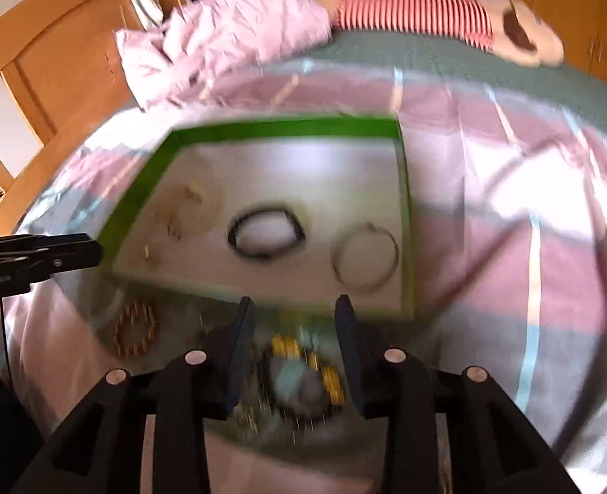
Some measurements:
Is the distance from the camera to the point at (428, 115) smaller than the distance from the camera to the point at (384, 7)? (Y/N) Y
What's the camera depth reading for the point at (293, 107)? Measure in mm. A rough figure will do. roughly 417 millimeters
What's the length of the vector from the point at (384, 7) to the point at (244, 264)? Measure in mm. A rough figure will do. roughly 903 millimeters
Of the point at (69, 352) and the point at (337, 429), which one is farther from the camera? the point at (69, 352)
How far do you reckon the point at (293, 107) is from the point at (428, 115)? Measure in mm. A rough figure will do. roughly 216 millimeters
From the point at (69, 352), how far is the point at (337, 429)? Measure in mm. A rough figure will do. roughly 297 millimeters
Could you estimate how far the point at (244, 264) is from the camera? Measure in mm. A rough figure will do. roughly 260 millimeters
